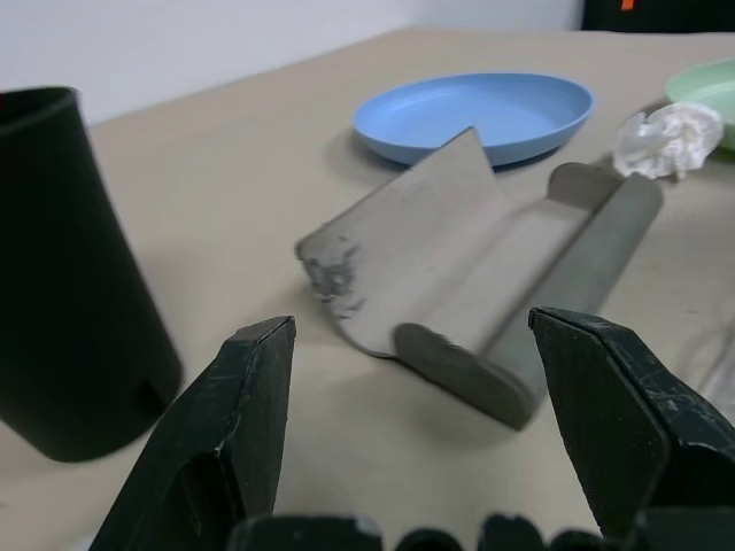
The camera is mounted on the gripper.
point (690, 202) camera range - 24.3cm
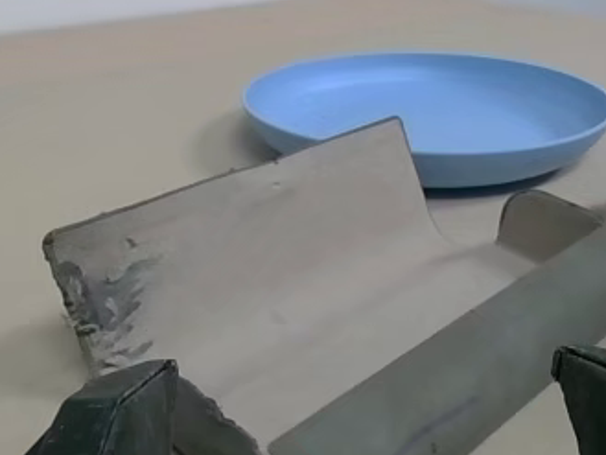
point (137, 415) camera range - 8.2cm
